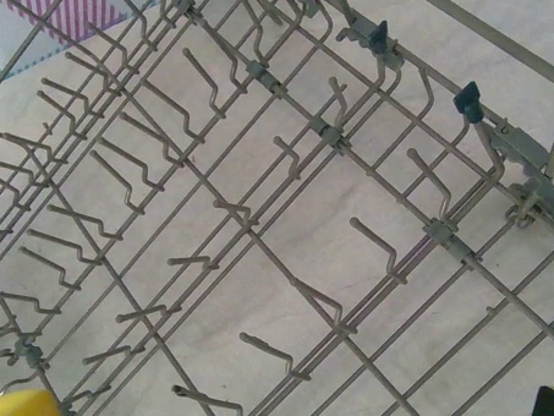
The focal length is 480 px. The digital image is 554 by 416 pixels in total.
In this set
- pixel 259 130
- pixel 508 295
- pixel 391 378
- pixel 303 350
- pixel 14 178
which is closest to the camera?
pixel 508 295

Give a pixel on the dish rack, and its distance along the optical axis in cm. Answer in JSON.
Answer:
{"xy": [270, 218], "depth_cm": 38.3}

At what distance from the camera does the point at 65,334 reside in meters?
0.45

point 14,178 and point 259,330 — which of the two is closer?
point 259,330

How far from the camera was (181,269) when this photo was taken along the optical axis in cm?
40.5

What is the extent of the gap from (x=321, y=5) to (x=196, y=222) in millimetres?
196

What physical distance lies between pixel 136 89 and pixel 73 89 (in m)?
0.09

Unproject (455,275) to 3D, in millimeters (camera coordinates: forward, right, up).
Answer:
(312, 118, -45)

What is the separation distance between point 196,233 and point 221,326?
0.08m

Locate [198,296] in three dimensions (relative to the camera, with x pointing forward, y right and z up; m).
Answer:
(0.396, -0.065, -0.074)

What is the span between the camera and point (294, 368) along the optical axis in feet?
1.14

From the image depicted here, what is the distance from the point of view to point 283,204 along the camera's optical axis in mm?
382

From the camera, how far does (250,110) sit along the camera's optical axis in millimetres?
415

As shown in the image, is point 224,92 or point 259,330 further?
point 224,92

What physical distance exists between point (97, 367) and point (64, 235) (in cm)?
13.6

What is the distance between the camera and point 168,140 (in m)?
0.44

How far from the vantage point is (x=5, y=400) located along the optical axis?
8.2cm

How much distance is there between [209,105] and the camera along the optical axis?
402 millimetres
